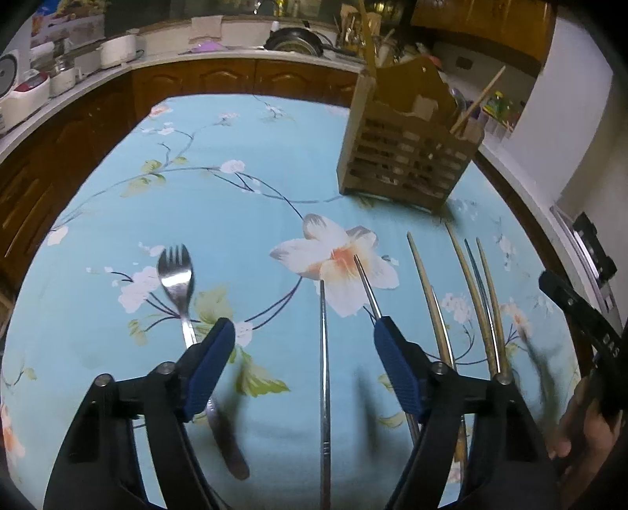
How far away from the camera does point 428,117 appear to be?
0.194 meters

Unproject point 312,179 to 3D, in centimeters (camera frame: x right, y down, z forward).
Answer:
(1.2, -9.4, 28.0)

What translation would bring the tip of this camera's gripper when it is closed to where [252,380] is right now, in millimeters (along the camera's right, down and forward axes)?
(-32, 45, 10)

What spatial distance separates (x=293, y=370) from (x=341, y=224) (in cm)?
15.0

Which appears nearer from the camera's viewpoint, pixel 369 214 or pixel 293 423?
pixel 293 423

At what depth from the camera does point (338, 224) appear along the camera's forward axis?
0.791 feet

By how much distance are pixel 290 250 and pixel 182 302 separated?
0.100 meters

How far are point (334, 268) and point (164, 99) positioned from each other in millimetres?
1388

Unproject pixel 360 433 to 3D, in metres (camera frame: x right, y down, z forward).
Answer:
(0.039, 0.117, 0.128)

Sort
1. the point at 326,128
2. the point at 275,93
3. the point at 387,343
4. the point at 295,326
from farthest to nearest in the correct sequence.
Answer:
the point at 275,93
the point at 326,128
the point at 295,326
the point at 387,343

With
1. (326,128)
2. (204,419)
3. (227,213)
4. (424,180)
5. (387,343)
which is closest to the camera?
(387,343)

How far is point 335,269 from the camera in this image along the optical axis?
0.206m

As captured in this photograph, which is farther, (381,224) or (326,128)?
(326,128)

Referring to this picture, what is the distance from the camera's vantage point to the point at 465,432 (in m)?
0.126

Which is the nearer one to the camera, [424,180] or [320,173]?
[424,180]

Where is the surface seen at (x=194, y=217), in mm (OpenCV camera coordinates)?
(-103, -38, 214)

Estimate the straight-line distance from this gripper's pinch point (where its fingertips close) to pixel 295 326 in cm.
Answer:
4.2

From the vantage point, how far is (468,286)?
0.222 m

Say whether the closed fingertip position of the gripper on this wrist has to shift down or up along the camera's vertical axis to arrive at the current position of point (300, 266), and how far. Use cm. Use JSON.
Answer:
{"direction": "up", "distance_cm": 2.8}

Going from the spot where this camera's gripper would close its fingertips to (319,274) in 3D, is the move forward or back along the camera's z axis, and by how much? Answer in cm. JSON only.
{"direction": "forward", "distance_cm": 7.0}

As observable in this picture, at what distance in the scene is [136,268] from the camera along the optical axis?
0.559ft

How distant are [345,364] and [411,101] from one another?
290 mm

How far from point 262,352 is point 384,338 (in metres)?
0.087

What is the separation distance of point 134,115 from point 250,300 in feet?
4.861

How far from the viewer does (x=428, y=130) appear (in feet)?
0.657

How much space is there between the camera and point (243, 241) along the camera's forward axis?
207 millimetres

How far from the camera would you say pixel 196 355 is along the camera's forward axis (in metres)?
0.081
